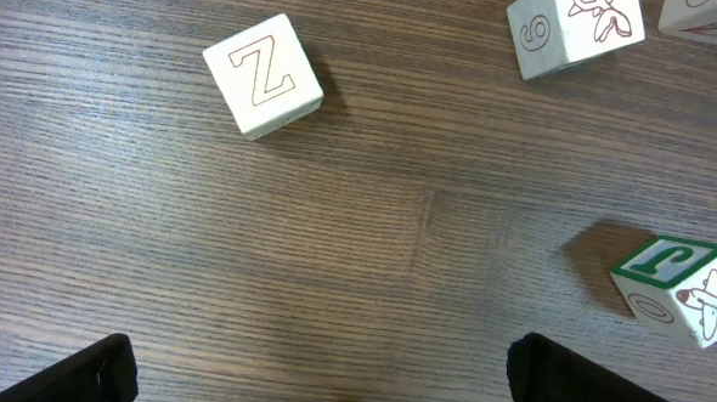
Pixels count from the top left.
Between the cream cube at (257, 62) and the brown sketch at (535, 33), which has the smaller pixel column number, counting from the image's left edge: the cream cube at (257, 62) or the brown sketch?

The cream cube

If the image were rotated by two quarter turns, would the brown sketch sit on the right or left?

Left

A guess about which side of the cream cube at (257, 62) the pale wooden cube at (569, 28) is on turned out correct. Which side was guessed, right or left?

Right

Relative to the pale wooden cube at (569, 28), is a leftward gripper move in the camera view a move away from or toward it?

Away from

